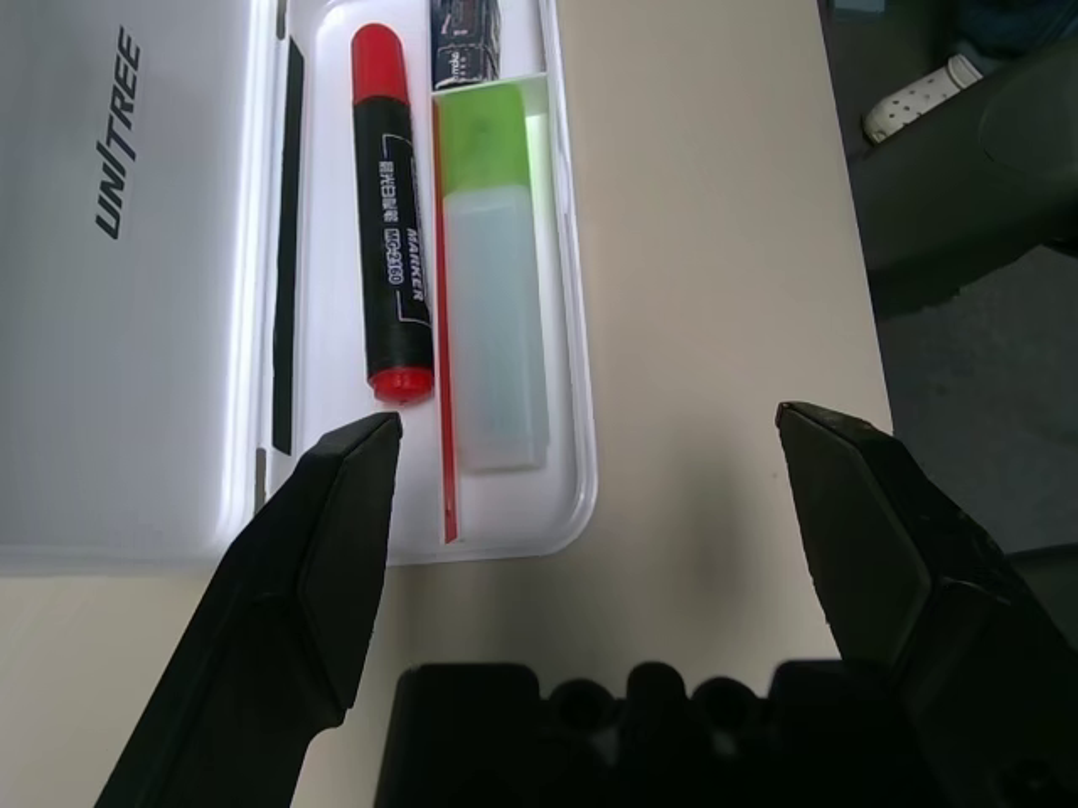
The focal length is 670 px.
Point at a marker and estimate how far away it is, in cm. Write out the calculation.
Position in the image: (391, 234)
Endpoints: (359, 215), (418, 212)
Apparent size = √((418 - 359)² + (215 - 212)²) = 59 px
Real size ≈ 1.7 cm
Depth = focal length · real size / apparent size = 670 · 1.7 / 59 = 19.3 cm
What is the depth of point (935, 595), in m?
0.073
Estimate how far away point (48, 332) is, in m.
0.124
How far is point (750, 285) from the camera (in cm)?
18.2
